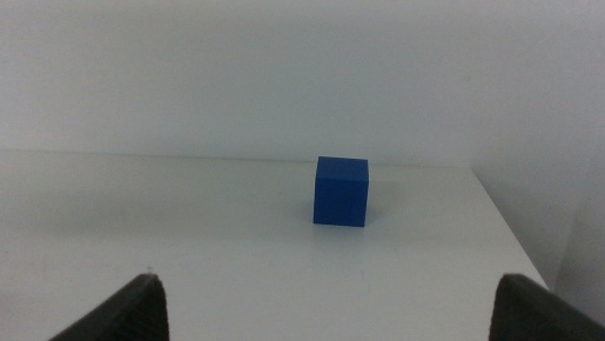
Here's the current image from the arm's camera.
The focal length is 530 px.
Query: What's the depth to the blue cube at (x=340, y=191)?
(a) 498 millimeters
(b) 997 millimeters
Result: a
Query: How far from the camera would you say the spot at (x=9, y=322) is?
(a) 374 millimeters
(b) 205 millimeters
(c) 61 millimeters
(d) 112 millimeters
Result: a
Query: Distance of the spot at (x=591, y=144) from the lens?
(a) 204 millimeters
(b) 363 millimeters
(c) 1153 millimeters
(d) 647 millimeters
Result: d
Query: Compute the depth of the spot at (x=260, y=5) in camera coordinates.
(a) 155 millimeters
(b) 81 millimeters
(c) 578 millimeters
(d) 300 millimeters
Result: c
